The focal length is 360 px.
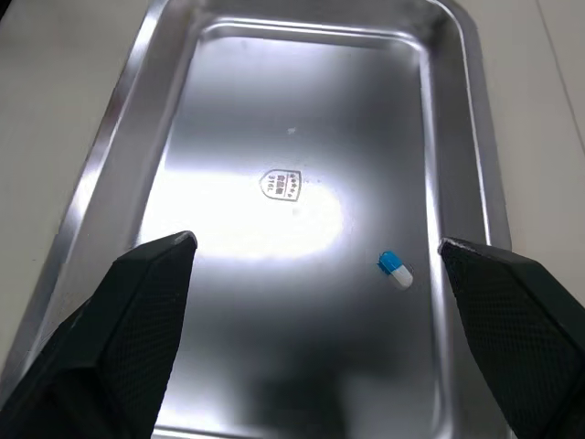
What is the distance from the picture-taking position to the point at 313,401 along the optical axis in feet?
0.531

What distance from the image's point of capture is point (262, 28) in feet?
0.851

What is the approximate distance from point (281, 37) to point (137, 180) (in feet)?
0.473

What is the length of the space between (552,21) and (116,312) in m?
0.348

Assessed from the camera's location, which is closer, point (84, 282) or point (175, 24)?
point (84, 282)

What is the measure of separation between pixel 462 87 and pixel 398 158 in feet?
0.181

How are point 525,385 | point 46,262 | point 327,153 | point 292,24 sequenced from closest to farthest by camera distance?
1. point 525,385
2. point 46,262
3. point 327,153
4. point 292,24

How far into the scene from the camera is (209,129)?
0.225 m

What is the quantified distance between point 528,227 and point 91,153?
240 mm

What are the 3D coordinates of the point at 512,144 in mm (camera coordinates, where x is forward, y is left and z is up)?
(220, -135, 47)

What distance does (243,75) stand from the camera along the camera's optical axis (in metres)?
0.243

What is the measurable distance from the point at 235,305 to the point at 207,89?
14.5 cm

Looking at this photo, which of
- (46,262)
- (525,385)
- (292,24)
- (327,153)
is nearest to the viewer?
(525,385)

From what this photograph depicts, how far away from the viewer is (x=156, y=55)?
22.6 cm

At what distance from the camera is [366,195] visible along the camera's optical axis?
0.205m

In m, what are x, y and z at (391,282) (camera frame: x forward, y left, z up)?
(0.184, -0.050, -0.031)

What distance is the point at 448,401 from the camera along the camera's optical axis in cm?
15.7

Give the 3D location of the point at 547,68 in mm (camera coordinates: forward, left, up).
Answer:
(246, -176, 106)

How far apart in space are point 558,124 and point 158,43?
0.262 meters

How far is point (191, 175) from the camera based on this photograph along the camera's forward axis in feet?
0.692

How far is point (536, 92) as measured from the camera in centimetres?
23.8

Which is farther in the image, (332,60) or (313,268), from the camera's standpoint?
(332,60)

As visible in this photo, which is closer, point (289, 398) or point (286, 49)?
point (289, 398)
